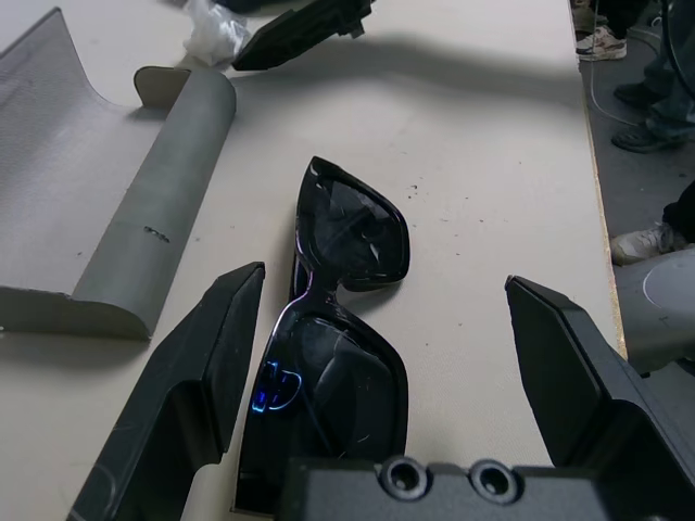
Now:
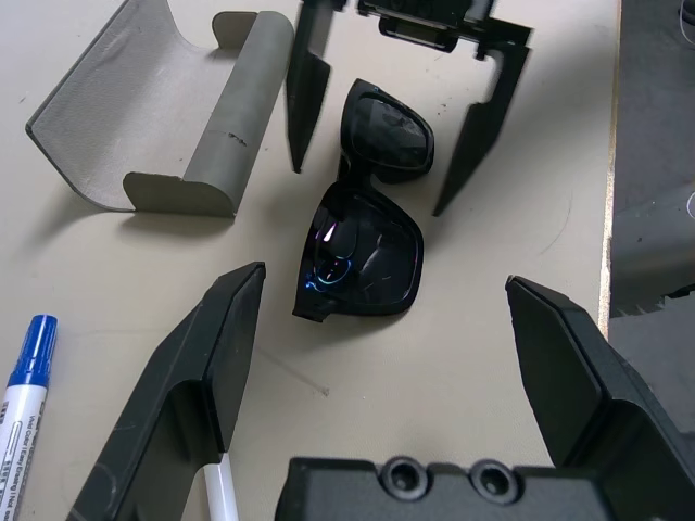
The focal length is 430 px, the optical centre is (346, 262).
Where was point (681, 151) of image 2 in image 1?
hidden
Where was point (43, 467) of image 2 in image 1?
out of view
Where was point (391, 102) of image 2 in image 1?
[356, 186]
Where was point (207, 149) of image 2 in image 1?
[113, 250]
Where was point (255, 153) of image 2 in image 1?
[182, 248]
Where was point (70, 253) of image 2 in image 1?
out of view
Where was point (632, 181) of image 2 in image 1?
hidden
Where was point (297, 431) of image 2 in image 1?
out of view
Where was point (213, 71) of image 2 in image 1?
[134, 134]
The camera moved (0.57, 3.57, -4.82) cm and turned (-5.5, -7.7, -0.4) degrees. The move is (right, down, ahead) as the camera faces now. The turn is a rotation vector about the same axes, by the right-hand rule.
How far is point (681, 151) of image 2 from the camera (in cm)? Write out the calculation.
Match in image 1: hidden, so can't triangulate
Estimated depth ≈ 121.3 cm
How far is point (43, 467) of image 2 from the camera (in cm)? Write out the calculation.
Match in image 1: out of view, so can't triangulate
Estimated depth ≈ 16.2 cm
